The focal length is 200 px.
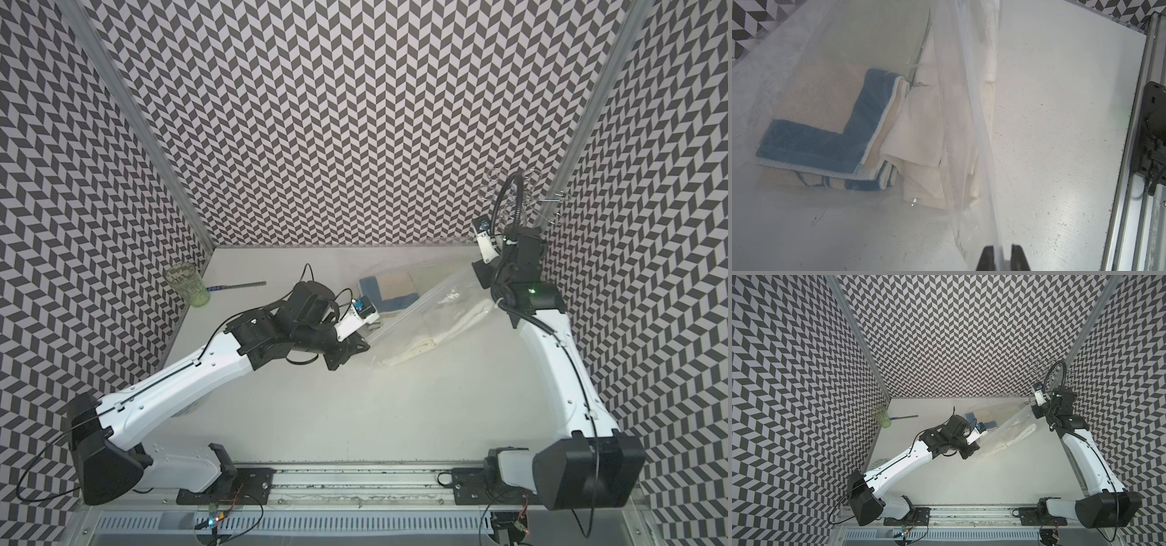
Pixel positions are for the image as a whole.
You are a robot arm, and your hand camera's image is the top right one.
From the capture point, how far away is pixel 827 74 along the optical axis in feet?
1.26

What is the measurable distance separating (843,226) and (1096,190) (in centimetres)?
38.9

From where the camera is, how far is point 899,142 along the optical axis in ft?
1.00

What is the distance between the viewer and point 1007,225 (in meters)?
0.29

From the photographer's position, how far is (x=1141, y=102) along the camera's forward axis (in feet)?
1.03

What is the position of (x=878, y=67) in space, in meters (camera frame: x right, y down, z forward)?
(-0.119, -0.113, 0.376)

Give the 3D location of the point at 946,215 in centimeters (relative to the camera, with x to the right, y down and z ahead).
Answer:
(-0.1, 11.3, 30.6)

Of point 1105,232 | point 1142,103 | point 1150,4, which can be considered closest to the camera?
point 1105,232

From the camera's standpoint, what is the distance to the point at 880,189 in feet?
1.05

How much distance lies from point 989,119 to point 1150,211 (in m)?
0.29

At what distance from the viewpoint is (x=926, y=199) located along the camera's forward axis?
1.011 feet

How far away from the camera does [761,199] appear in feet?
1.11

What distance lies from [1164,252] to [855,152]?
48.4cm

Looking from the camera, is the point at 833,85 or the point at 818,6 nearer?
the point at 833,85

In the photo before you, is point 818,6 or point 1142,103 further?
point 818,6

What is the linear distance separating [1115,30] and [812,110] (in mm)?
611

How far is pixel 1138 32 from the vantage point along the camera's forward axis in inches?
14.75
